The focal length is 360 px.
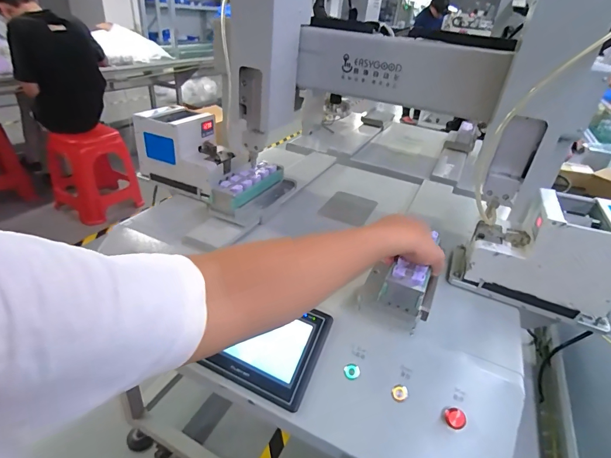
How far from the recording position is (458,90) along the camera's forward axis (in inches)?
26.05

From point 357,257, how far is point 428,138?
1276mm

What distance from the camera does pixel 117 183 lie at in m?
2.509

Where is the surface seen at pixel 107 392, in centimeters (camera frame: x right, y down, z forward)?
(-14.6, 12.0, 26.3)

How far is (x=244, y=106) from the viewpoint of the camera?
0.749m

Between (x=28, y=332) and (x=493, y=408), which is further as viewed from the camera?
(x=493, y=408)

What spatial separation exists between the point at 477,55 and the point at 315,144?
826 mm

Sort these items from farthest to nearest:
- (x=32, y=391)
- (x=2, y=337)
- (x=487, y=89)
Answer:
1. (x=487, y=89)
2. (x=32, y=391)
3. (x=2, y=337)

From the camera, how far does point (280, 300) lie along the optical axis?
0.359 meters

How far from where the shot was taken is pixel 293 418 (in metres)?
0.497

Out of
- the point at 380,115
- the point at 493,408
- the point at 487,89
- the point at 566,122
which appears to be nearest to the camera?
the point at 493,408

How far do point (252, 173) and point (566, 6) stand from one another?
0.564m

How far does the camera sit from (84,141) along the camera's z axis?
222.4 cm

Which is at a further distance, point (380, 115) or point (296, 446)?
point (380, 115)

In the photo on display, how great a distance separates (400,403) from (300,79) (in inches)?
24.79

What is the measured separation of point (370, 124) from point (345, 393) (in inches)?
46.80

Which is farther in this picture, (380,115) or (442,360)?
(380,115)

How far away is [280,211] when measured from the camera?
0.797 m

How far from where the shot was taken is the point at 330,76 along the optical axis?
0.719 m

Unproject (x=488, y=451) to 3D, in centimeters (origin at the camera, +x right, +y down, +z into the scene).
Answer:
(22.1, 27.0, 43.2)

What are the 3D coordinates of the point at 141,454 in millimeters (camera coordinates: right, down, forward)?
(-508, 699, 1107)

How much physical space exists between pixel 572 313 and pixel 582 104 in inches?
12.84

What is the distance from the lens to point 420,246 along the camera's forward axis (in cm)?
46.6
